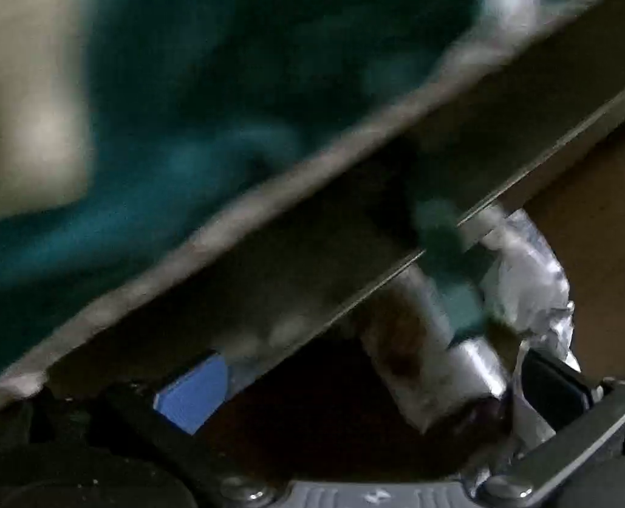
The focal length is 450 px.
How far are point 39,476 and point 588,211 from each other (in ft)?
0.916

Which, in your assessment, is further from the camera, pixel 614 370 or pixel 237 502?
pixel 614 370

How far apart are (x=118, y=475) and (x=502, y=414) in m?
0.167

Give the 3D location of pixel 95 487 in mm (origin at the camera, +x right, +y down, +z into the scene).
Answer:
(-34, 35, 57)

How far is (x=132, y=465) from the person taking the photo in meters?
0.064

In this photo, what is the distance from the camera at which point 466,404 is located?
0.594 feet

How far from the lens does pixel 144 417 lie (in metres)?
0.083

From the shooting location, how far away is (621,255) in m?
0.221

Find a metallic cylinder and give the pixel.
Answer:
[442,363]

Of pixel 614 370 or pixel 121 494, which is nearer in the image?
pixel 121 494

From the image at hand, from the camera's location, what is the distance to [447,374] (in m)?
0.180

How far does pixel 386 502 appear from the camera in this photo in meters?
0.056

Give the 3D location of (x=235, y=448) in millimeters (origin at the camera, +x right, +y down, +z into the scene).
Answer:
(-43, 101, 222)

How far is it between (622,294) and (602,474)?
20.8cm

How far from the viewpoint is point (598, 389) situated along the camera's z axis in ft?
0.277

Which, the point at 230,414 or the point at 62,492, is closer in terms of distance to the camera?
the point at 62,492

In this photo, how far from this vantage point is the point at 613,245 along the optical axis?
0.734 ft
